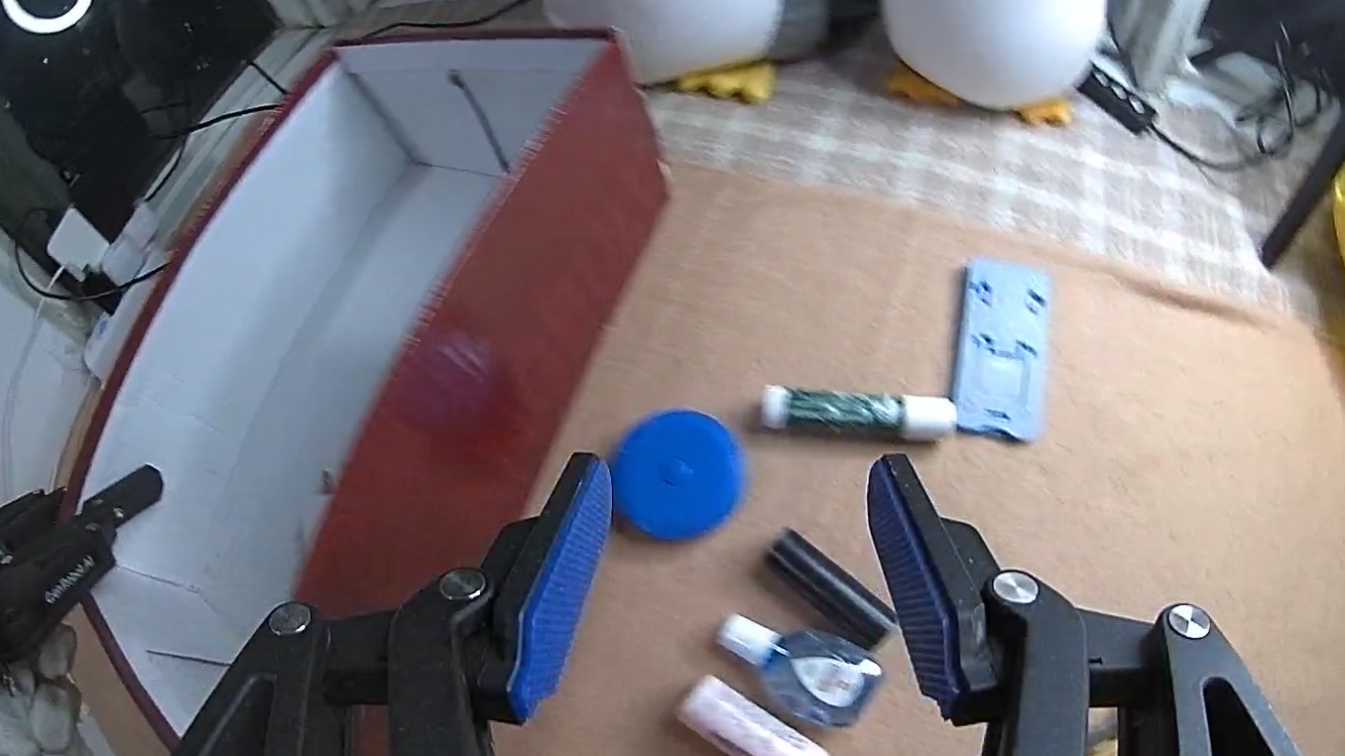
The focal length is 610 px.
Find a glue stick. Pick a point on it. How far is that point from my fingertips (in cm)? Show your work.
Where the fingertips would meet: at (742, 478), depth ~ 12.9 cm
Glue stick: at (859, 413), depth ~ 21.9 cm
Forward = object depth - fingertip depth = 21.9 - 12.9 = 9.0 cm
Right of the fingertips ~ 4.4 cm
Down from the fingertips ~ 0.1 cm
Total distance = sqrt(forward**2 + right**2 + down**2) = sqrt(9.0**2 + 4.4**2 + 0.1**2) = 10.0 cm
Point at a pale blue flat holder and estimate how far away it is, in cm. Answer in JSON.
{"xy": [1005, 366], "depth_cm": 23.0}
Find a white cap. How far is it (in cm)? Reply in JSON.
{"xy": [748, 638], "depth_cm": 18.6}
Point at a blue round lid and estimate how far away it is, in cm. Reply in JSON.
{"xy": [680, 472], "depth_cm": 21.7}
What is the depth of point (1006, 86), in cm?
27.9
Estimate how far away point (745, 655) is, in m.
0.184
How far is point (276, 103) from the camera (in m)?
0.440
